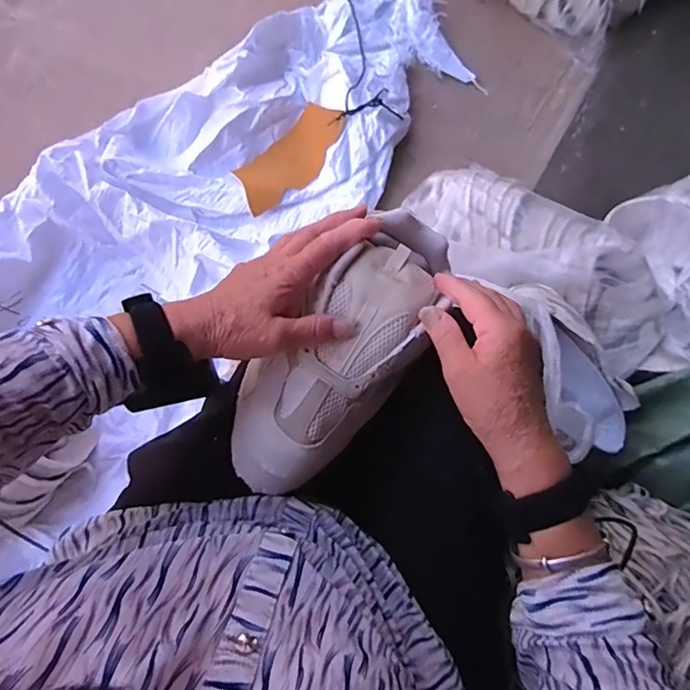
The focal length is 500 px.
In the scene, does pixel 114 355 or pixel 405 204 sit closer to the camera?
pixel 114 355

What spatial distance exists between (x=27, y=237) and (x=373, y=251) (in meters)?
0.72

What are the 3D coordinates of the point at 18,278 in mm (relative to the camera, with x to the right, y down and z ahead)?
(-543, -111, 835)

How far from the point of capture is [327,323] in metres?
0.37

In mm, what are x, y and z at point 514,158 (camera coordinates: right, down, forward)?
(329, -361, 971)

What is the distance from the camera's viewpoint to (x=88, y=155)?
843 millimetres

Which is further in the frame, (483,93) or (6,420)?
(483,93)

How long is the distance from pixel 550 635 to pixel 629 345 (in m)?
0.55

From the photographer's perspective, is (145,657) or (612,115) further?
(612,115)

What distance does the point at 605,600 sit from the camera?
0.30 metres

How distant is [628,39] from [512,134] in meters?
0.34

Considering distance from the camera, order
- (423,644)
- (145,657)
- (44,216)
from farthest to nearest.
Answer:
(44,216) → (423,644) → (145,657)

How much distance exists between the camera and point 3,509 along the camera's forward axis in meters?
0.66

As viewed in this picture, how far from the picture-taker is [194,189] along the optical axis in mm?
890

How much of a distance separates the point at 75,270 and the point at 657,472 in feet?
3.22

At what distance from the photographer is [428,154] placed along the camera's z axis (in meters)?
0.96

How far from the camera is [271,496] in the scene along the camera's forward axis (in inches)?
15.91

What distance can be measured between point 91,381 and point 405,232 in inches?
10.33

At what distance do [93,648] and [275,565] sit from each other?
0.12 m

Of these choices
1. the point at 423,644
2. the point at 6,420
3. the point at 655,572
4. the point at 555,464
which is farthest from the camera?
the point at 655,572

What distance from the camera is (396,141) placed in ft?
3.07

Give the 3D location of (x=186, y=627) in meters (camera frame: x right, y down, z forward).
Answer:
(-0.086, 0.153, 0.271)

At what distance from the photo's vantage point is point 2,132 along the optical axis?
3.037ft
